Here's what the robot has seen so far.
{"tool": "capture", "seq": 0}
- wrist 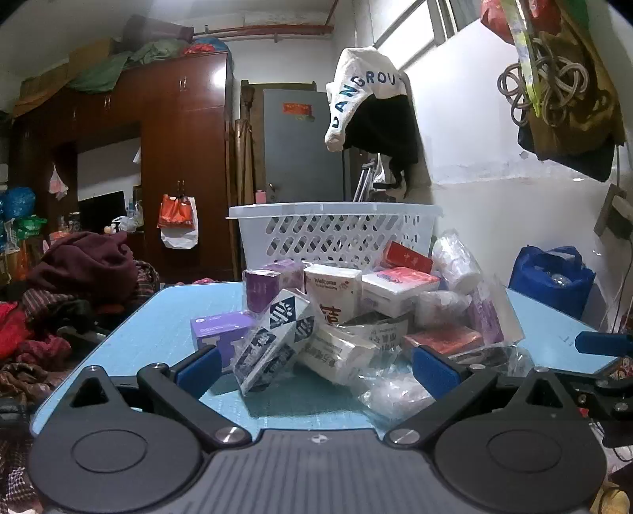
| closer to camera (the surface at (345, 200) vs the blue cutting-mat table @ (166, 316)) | The blue cutting-mat table @ (166, 316). |
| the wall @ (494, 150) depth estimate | 83.0 cm. |
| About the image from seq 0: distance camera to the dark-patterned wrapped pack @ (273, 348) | 19.2 cm. |
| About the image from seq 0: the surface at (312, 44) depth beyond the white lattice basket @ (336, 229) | 216.0 cm. |
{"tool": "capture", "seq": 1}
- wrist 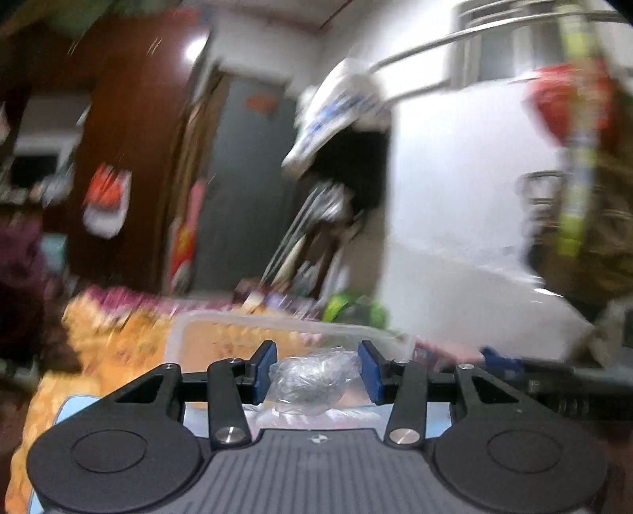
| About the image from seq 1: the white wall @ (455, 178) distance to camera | 93.9 cm. |
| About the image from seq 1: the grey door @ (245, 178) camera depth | 246.0 cm. |
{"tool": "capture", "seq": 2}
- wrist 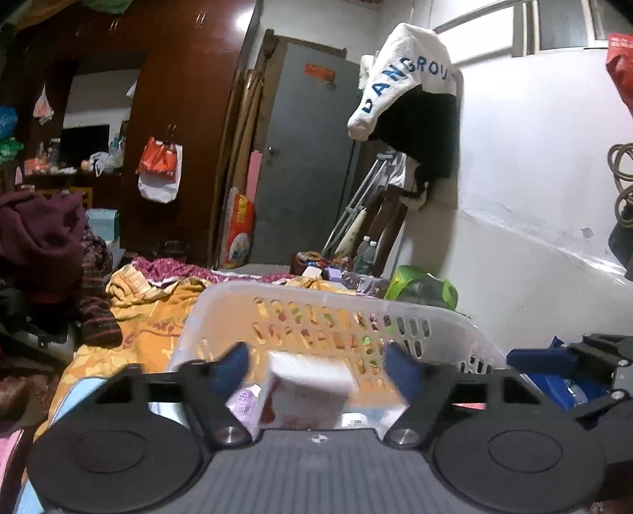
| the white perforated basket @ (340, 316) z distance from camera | 29.3 cm. |
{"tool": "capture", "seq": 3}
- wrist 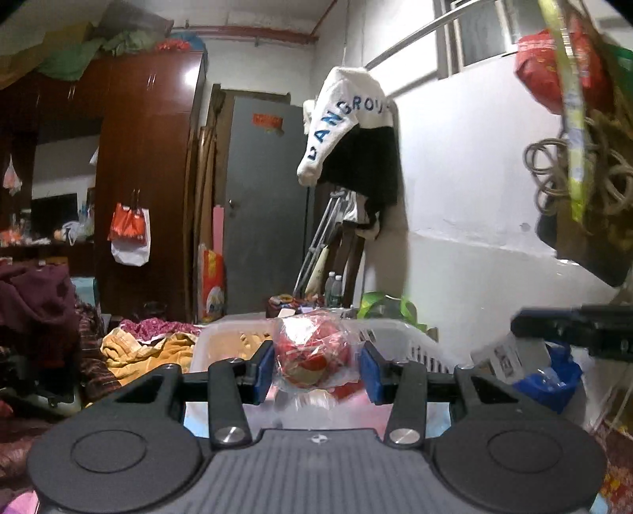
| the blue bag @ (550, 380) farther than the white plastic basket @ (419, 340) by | 15.9 cm. |
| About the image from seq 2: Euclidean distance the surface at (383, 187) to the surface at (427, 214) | 39.9 cm. |
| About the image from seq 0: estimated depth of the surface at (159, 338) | 28.7 cm. |
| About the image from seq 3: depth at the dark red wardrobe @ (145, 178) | 189.7 cm. |
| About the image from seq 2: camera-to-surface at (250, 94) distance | 211.8 cm. |
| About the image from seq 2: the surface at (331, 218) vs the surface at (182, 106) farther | The surface at (331, 218). |
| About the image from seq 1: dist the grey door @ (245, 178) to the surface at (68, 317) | 198.3 cm. |
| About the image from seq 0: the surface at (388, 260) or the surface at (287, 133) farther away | The surface at (287, 133). |
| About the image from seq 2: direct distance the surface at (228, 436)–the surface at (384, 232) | 156.5 cm. |
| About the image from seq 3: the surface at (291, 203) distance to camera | 268.1 cm. |
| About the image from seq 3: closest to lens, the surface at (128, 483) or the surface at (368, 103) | The surface at (128, 483). |
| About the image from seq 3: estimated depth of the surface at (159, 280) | 211.4 cm. |
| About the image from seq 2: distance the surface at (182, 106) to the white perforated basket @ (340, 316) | 218.7 cm. |
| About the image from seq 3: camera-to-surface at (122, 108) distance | 165.2 cm. |
